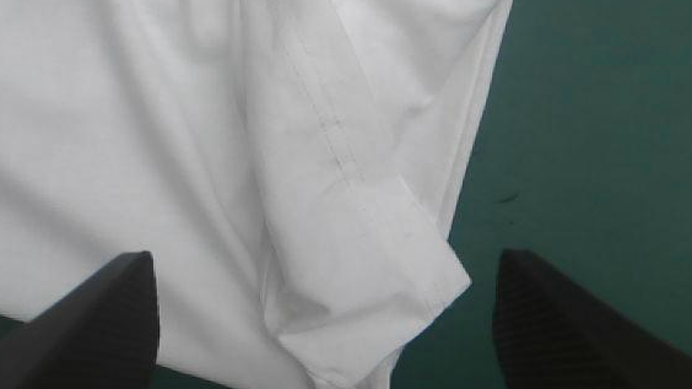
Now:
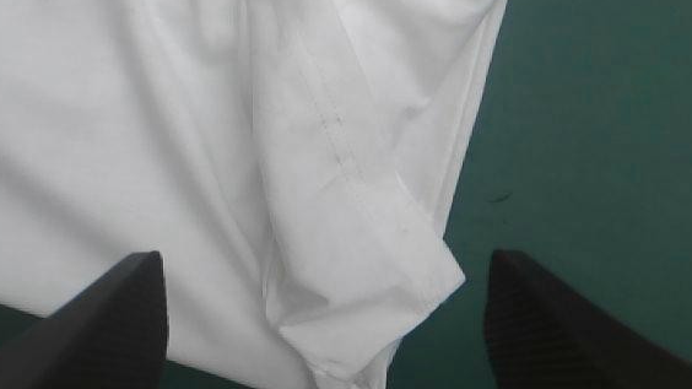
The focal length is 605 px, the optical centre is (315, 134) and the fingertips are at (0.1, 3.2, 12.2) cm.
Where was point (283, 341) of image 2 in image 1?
[283, 350]
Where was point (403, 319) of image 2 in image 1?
[406, 326]
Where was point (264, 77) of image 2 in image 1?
[259, 78]
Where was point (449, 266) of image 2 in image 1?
[455, 270]
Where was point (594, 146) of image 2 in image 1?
[604, 145]
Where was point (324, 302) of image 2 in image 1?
[325, 311]
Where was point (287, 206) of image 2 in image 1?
[285, 213]
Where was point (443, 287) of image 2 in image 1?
[448, 291]
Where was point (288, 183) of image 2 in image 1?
[286, 189]
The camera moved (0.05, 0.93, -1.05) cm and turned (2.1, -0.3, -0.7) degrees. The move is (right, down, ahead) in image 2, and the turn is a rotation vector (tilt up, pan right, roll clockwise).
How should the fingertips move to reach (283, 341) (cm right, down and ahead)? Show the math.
Match in image 1: (283, 350)
Lens distortion: small
Without the rotation = (283, 350) rotated by (-2.1, 0.3, 0.7) degrees = (283, 375)
Disparity in y = 375 - 341 = 34 px
Pixels from centre = 375 - 134 = 241 px
Depth = (focal length * move down - pixels from centre * move ahead) / disparity = (605 * 0.93 - 241 * (-1.05)) / 34 = (562.65 - (-253.05)) / 34 = 815.7 / 34 = 24.0 cm
Right of the camera = (x - centre x) * depth / focal length = (283 - 315) * 24.0 / 605 = -1.3 cm
Down from the camera = (y - centre y) * depth / focal length = (341 - 134) * 24.0 / 605 = 8.2 cm
From the fingertips = (right, down, depth) - fingertips = (-1.3, 8.2, 24.0) - (0.1, 3.2, 12.2) = (-1.4, 5.0, 11.8) cm
Would the fingertips close on that exact spot? no
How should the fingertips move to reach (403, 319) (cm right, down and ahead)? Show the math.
Match in image 1: (406, 326)
Lens distortion: small
Without the rotation = (406, 326) rotated by (-2.1, 0.3, 0.7) degrees = (408, 352)
Disparity in y = 352 - 319 = 33 px
Pixels from centre = 352 - 134 = 218 px
Depth = (focal length * move down - pixels from centre * move ahead) / disparity = (605 * 0.93 - 218 * (-1.05)) / 33 = (562.65 - (-228.9)) / 33 = 791.55 / 33 = 24.0 cm
Right of the camera = (x - centre x) * depth / focal length = (403 - 315) * 24.0 / 605 = 3.5 cm
Down from the camera = (y - centre y) * depth / focal length = (319 - 134) * 24.0 / 605 = 7.3 cm
From the fingertips = (right, down, depth) - fingertips = (3.5, 7.3, 24.0) - (0.1, 3.2, 12.2) = (3.4, 4.1, 11.8) cm
Would the fingertips close on that exact spot? no
